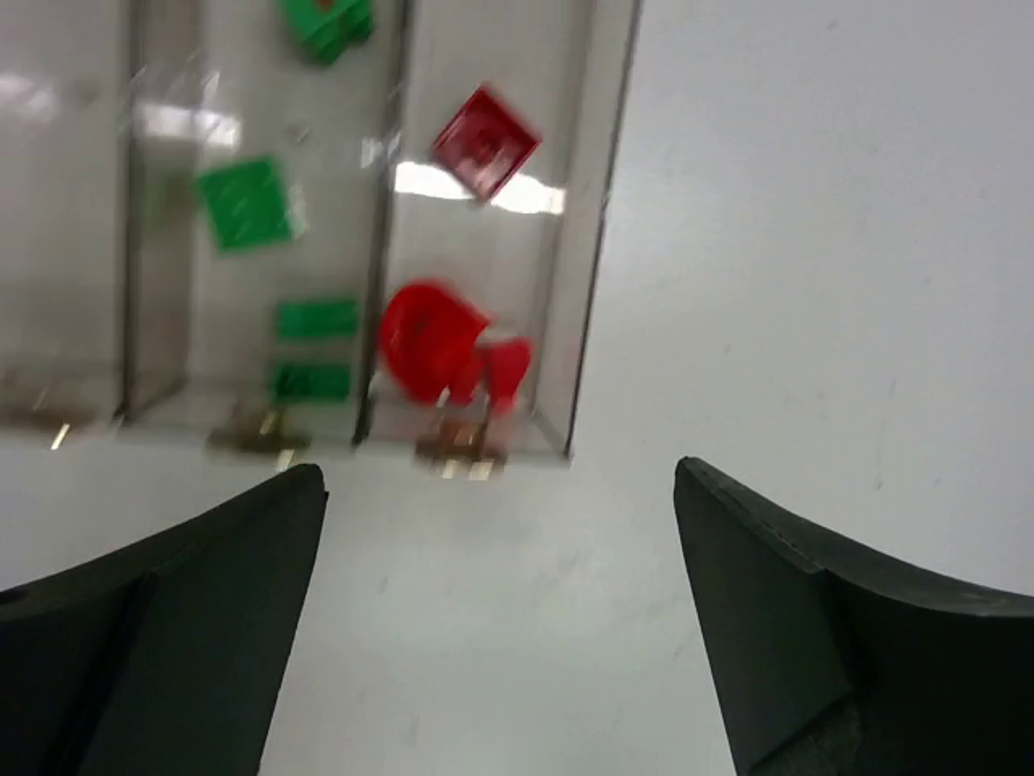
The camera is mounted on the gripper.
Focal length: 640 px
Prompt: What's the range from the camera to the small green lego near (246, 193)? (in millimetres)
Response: Around 242 mm.

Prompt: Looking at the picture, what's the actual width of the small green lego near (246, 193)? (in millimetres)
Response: Probably around 29 mm.

